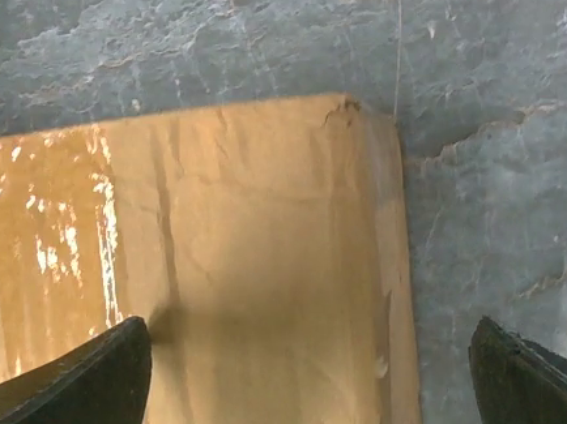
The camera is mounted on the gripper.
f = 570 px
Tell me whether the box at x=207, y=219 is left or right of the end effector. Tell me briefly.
Looks like left.

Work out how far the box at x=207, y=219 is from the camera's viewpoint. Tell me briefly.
Depth: 0.142 m.

